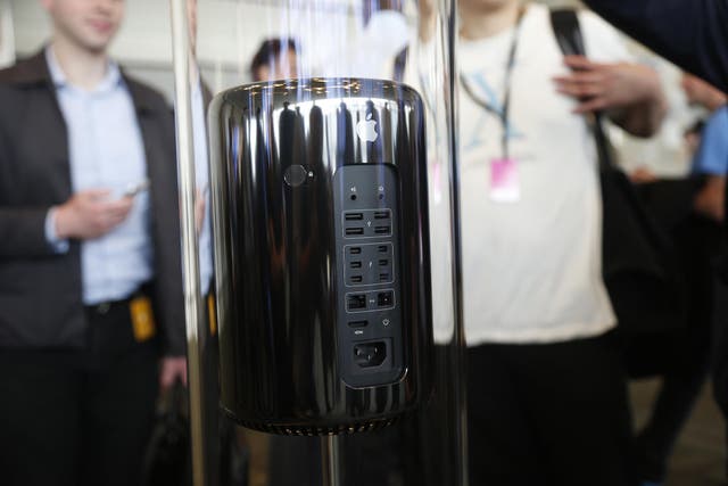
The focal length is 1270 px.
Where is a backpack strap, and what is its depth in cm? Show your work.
Pixel: (578, 48)
Edge pixels: (561, 8), (609, 166)
Apparent span = sqrt((609 - 561)^2 + (166 - 8)^2) = 165 px
Actual span: about 30.4 cm
Depth = focal length * actual span / apparent span = 1270 * 30.4 / 165 = 234.0 cm
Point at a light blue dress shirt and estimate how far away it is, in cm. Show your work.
Pixel: (109, 171)
Edge pixels: (50, 48), (123, 298)
Apparent span = sqrt((123 - 50)^2 + (298 - 48)^2) = 260 px
Actual span: about 52.3 cm
Depth = focal length * actual span / apparent span = 1270 * 52.3 / 260 = 255.5 cm
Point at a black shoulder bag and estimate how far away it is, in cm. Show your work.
Pixel: (629, 245)
Edge pixels: (568, 9), (660, 371)
Apparent span = sqrt((660 - 568)^2 + (371 - 9)^2) = 374 px
Actual span: about 68.4 cm
Depth = focal length * actual span / apparent span = 1270 * 68.4 / 374 = 232.3 cm
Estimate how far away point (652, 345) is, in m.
2.746
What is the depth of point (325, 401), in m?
1.412
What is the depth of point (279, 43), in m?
1.464
